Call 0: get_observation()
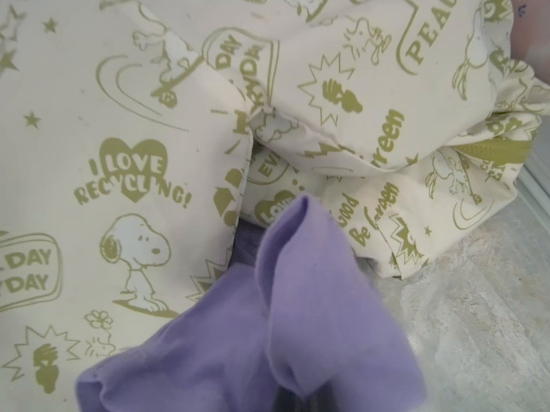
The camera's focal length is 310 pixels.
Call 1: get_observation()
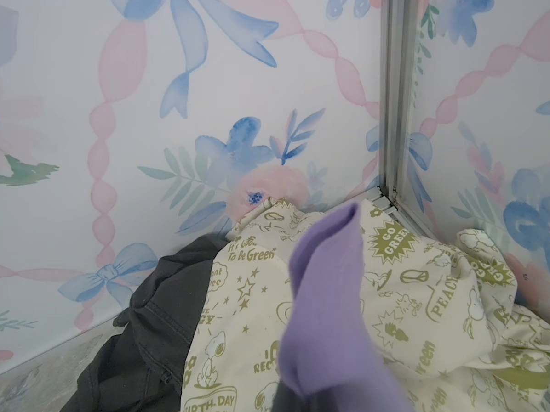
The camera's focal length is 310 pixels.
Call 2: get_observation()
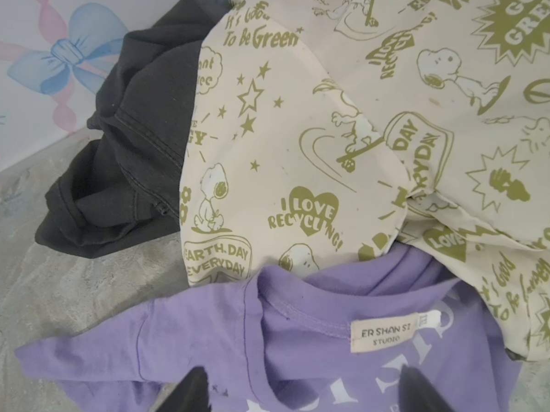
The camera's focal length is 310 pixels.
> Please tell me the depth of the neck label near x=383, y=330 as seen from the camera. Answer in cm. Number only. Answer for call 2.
16.6
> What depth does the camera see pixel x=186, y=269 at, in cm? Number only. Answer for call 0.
16.5
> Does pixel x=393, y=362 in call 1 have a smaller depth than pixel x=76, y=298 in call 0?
no
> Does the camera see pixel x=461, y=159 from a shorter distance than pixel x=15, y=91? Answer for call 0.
no
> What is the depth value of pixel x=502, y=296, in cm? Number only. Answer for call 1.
35.2
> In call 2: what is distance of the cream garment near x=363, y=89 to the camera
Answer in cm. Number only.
18.7
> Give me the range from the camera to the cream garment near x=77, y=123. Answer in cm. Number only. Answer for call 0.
16.4
